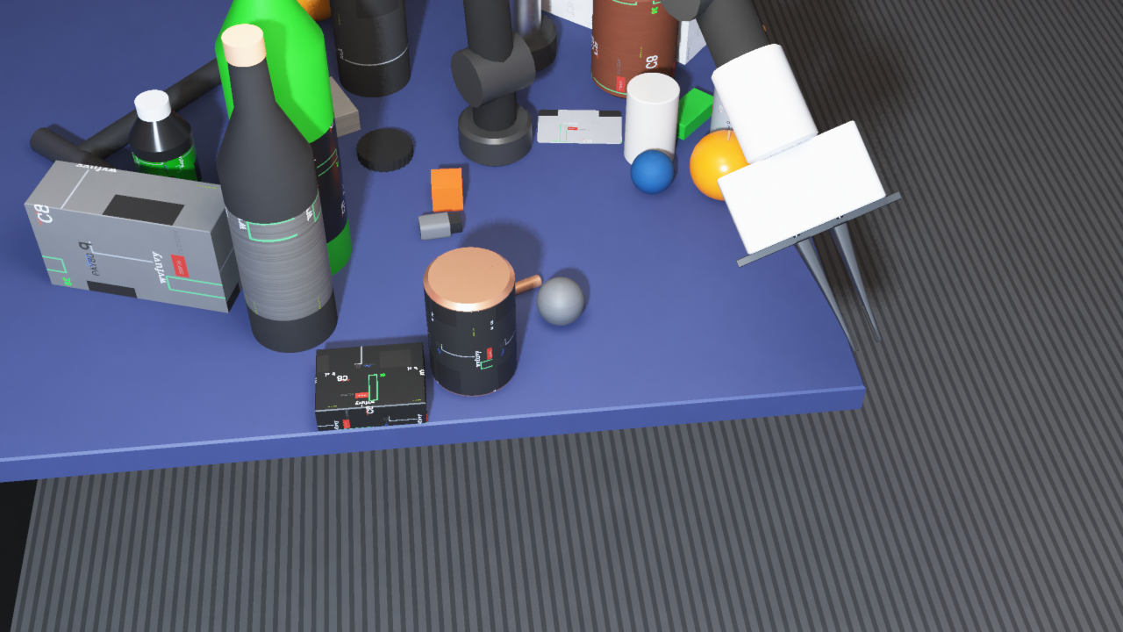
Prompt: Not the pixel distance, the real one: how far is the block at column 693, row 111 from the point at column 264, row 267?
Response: Roughly 0.50 m

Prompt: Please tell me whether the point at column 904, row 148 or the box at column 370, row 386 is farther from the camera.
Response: The point at column 904, row 148

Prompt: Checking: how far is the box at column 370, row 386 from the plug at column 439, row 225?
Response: Roughly 0.21 m

